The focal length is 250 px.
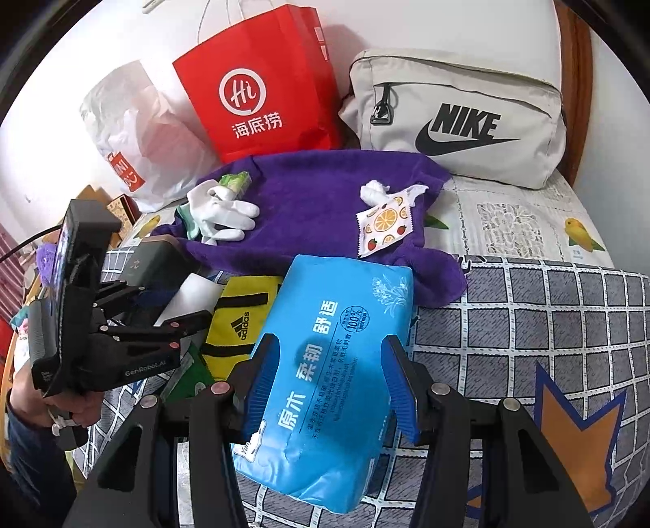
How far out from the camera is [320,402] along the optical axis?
11.7 centimetres

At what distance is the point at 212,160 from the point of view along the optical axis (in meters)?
0.426

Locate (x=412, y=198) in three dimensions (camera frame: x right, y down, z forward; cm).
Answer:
(8.0, -7.6, 22.4)

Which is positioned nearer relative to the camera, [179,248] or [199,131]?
[179,248]

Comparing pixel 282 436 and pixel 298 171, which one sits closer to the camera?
pixel 282 436

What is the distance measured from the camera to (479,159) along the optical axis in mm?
258

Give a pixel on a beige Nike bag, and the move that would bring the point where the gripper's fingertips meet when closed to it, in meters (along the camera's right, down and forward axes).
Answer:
(455, 118), offset (0.156, -0.235, 0.109)

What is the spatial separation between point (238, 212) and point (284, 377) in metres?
0.232

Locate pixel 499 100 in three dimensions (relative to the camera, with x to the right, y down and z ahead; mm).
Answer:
(220, -228, 206)

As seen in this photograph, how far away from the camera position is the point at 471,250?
224 millimetres

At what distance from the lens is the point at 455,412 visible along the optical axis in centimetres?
6.2

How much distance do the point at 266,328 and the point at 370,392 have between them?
3.06 inches

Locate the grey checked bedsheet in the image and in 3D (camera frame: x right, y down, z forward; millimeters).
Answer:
(528, 325), at (164, 40, 156)

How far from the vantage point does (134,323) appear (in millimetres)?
201

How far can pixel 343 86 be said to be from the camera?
1.145 ft

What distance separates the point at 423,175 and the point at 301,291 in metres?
0.188

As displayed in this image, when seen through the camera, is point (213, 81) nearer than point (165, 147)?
Yes

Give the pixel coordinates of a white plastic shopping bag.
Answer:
[134, 134]

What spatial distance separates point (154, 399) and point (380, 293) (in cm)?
12.9

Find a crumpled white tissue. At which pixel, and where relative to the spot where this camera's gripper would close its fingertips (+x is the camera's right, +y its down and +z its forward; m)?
[374, 191], offset (0.049, -0.133, 0.141)

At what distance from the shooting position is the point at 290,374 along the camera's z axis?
0.129 m

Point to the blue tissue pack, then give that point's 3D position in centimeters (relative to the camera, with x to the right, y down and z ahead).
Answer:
[325, 366], at (-0.2, 4.8, 12.8)

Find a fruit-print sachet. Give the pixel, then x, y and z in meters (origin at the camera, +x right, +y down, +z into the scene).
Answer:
(386,223), at (0.054, -0.050, 0.232)
